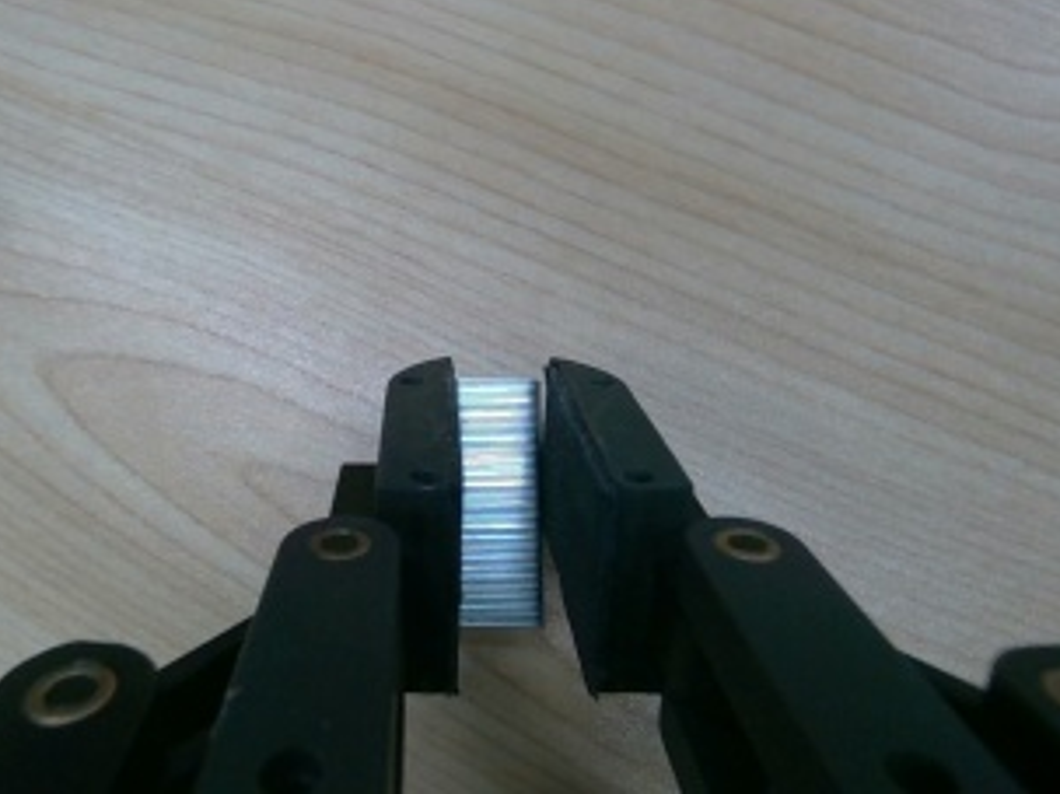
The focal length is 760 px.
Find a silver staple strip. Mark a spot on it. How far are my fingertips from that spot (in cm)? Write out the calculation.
Where the fingertips would meet: at (496, 417), depth ~ 11.2 cm
Silver staple strip: at (495, 400), depth ~ 10.0 cm
Ahead = object depth - fingertip depth = 10.0 - 11.2 = -1.2 cm
Right of the fingertips ~ -0.1 cm
Down from the fingertips ~ -0.3 cm
Distance = sqrt(ahead**2 + right**2 + down**2) = sqrt((-1.2)**2 + (-0.1)**2 + (-0.3)**2) = 1.2 cm
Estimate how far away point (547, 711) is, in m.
0.109
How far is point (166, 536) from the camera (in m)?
0.118
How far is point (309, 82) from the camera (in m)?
0.142
